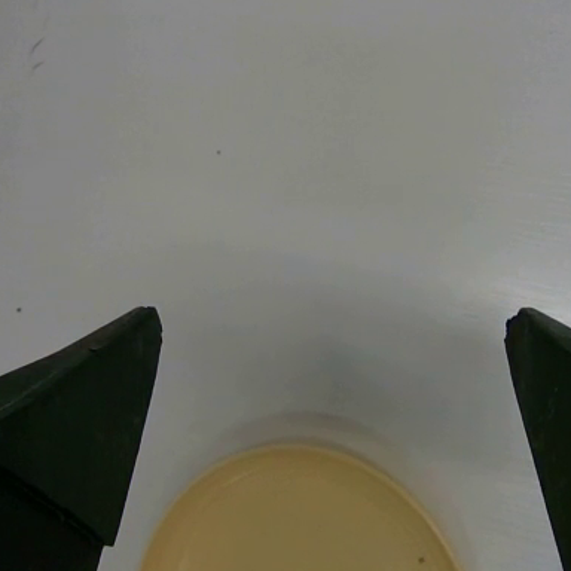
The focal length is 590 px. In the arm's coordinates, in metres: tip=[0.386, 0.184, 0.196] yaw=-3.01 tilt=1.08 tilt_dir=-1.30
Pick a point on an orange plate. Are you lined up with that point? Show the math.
Orange plate: at (283, 515)
Spot straight below the gripper: (424, 343)
Error right in the picture ≈ -0.086 m
Error up in the picture ≈ -0.100 m
Picture right, in the arm's axes = (cos(yaw), sin(yaw)) = (cos(-3.01), sin(-3.01)) = (-0.991, -0.131)
Picture up, in the arm's axes = (-sin(yaw), cos(yaw)) = (0.131, -0.991)
Move = error right × picture right + error up × picture up = -0.086 × (-0.991, -0.131) + (-0.100) × (0.131, -0.991) = (0.072, 0.110) m
Goal = tip + move = (0.386, 0.184) + (0.072, 0.110) = (0.458, 0.294) m
Distance to move = √(0.072² + 0.110²) = 0.131 m
Lined up (within 0.02 m)? 0.131 ≥ 0.02, so no
